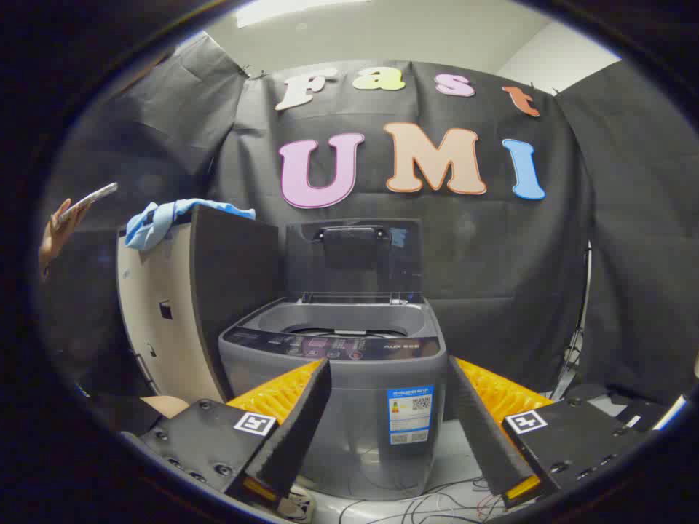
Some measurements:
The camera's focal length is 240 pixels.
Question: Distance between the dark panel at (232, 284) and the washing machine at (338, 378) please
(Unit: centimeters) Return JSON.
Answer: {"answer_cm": 29.5}

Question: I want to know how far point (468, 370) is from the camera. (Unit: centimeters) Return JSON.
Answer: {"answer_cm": 11.4}

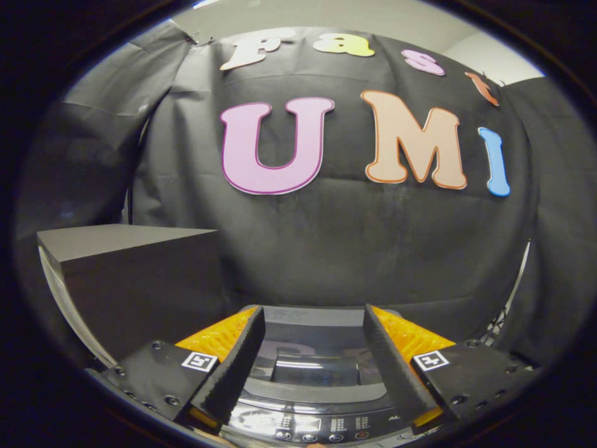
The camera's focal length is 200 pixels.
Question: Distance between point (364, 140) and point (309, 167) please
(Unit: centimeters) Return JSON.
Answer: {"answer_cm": 13.9}

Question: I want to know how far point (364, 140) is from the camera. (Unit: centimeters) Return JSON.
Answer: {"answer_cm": 39.1}

